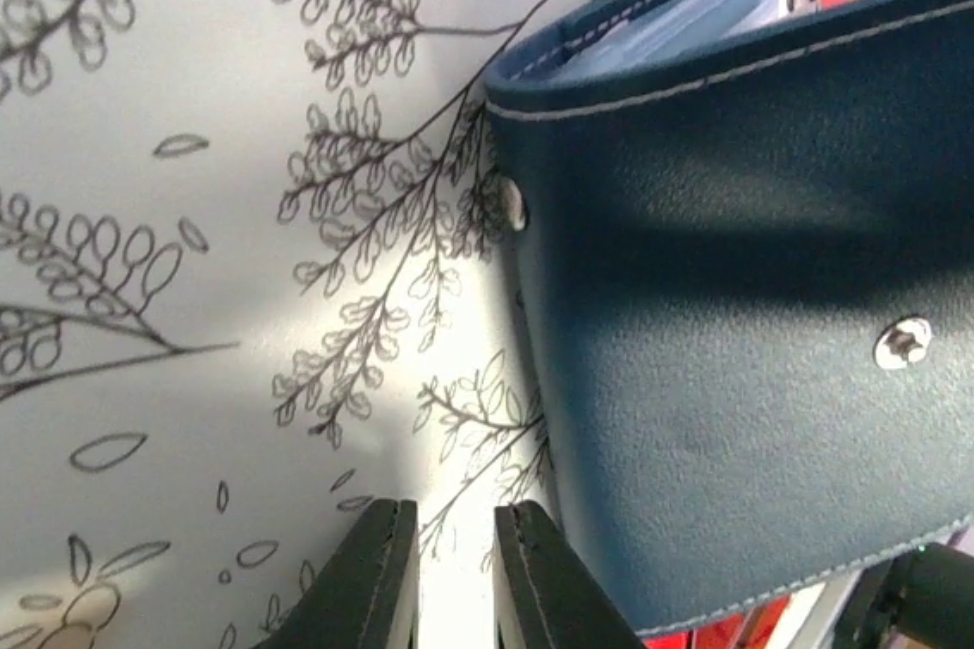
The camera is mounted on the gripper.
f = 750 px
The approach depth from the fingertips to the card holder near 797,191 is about 1.1 cm.
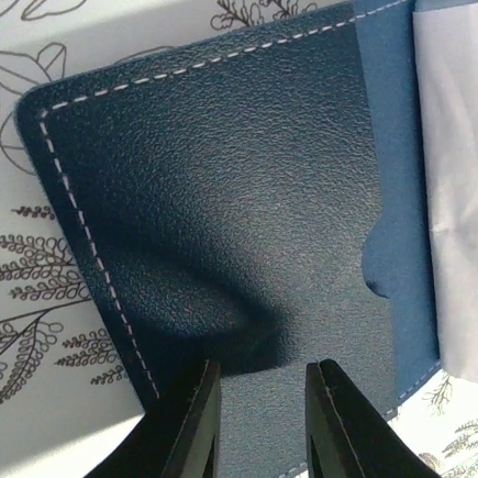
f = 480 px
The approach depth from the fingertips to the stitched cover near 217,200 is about 0.9 cm.
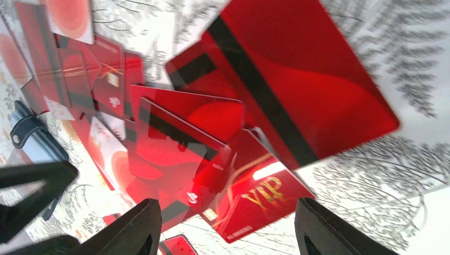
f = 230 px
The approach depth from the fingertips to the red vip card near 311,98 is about 2.7 cm.
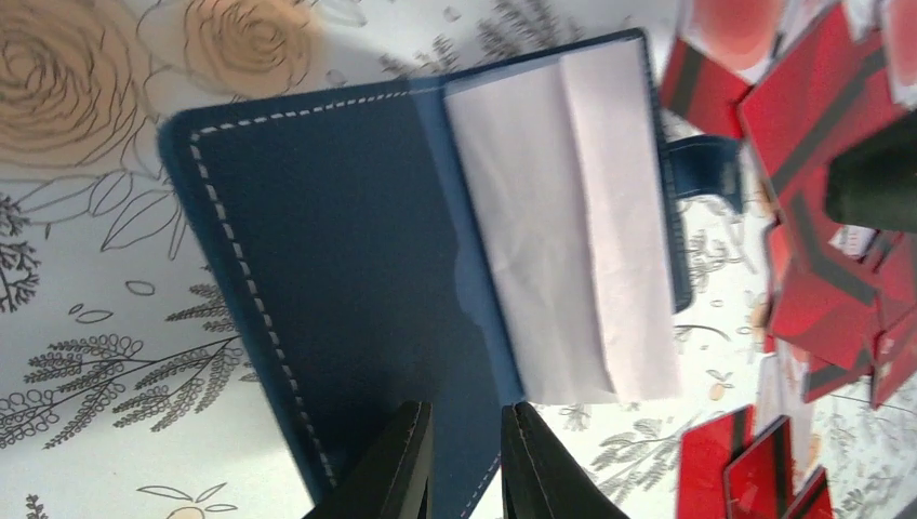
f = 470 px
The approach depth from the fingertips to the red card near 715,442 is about 8.7 cm.
